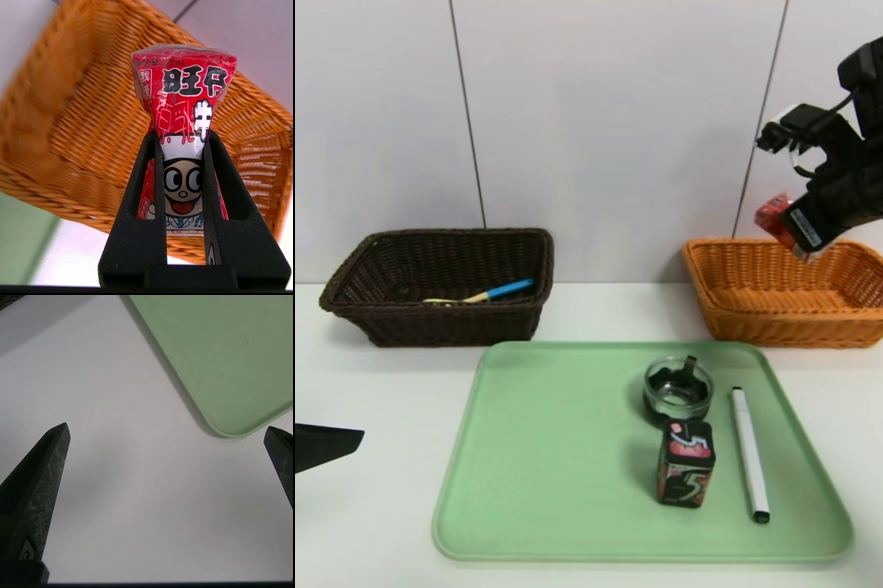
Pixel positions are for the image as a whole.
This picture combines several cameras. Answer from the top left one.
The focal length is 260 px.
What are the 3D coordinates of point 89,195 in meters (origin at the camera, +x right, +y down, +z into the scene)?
(-0.051, 0.044, 0.240)

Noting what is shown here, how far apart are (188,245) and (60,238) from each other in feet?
0.439

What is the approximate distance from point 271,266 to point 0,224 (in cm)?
26.1

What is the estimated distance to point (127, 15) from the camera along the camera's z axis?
248 mm

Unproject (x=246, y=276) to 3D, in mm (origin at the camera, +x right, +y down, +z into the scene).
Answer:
(23, 30, 59)

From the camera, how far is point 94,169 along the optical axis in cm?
28.5

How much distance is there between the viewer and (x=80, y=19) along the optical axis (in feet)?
0.744

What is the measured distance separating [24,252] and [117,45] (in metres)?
0.230

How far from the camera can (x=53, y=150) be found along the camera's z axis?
0.270 m

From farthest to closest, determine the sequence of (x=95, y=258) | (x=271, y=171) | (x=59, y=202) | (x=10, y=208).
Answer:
(x=271, y=171), (x=95, y=258), (x=10, y=208), (x=59, y=202)

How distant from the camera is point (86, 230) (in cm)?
28.8

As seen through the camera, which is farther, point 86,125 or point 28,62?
point 86,125

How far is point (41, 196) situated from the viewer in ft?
0.628

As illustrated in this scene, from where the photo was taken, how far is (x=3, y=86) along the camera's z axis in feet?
0.890

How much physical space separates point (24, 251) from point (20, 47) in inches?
8.24

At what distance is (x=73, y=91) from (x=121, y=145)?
78 millimetres

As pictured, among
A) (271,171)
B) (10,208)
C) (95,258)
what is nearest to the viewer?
(10,208)

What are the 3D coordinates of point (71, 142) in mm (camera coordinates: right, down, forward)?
(-78, -4, 278)

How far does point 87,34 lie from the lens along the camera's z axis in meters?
0.255

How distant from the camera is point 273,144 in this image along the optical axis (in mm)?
325

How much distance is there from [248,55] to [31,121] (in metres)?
0.223

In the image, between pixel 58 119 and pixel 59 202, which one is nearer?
pixel 59 202

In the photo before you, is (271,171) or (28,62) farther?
(271,171)
